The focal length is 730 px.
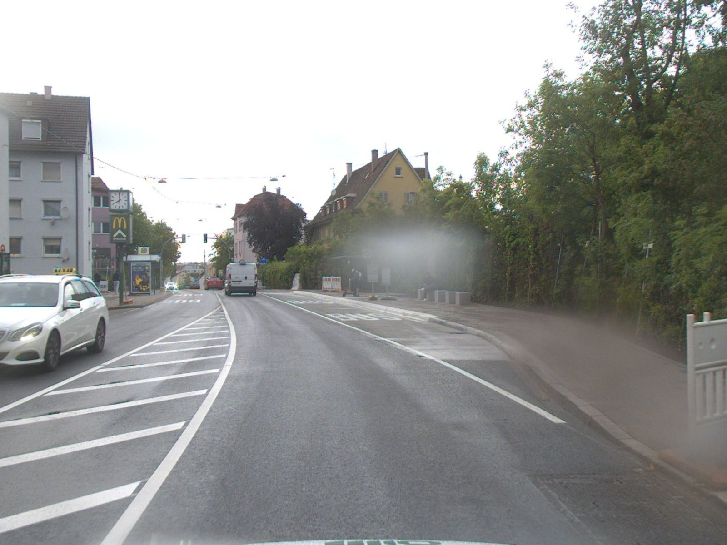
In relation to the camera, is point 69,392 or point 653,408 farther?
point 69,392

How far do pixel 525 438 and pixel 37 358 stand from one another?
821 centimetres

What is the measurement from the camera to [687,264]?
38.8 feet

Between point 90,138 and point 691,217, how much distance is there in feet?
184

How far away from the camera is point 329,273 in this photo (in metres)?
64.5

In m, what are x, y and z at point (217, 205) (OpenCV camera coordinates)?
(-12.15, -5.29, 60.63)

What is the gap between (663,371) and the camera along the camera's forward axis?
10.1 meters

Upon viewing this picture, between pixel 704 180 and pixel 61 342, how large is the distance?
11246 mm

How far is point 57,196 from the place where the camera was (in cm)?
5266

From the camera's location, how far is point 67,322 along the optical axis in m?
12.2

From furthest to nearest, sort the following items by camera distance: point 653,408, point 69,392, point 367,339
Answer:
point 367,339 > point 69,392 > point 653,408

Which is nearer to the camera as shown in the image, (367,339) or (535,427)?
(535,427)

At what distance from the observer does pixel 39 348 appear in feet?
38.2

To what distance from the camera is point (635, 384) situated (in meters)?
9.03

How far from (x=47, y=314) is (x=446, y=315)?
14.6m

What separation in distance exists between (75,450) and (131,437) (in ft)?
1.99

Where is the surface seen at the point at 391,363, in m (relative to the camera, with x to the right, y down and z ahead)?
(0.47, 1.46, 12.36)

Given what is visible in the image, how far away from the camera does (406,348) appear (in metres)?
15.1

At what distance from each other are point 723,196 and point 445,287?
2690 centimetres

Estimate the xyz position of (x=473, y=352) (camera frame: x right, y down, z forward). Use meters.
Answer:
(2.13, 1.47, 14.26)

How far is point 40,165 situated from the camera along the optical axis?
52360mm

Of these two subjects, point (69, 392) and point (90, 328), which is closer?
point (69, 392)

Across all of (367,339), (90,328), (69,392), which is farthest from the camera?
(367,339)
